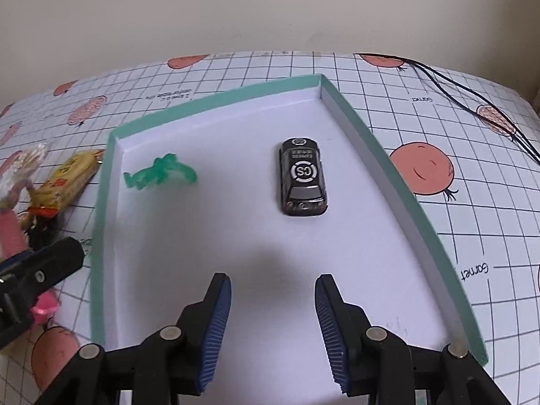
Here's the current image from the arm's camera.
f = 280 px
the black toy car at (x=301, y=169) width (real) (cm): 3.0
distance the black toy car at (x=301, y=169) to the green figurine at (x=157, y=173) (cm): 12.4
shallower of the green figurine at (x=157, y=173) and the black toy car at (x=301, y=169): black toy car
